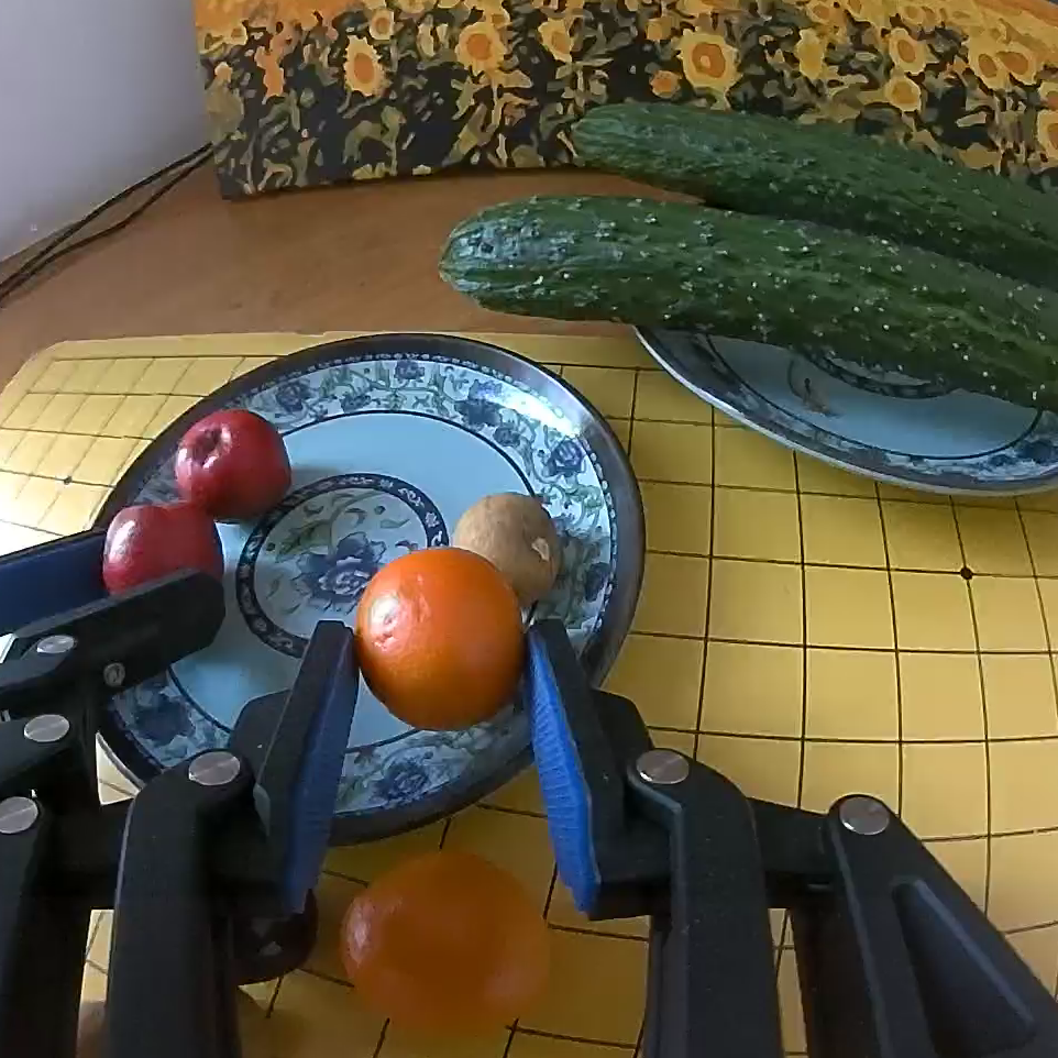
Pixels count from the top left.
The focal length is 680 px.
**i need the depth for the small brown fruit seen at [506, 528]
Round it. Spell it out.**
fourteen centimetres

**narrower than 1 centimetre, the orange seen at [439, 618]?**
no

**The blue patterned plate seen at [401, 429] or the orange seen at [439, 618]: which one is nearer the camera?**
the orange

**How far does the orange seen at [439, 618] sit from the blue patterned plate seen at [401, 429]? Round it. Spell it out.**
nine centimetres

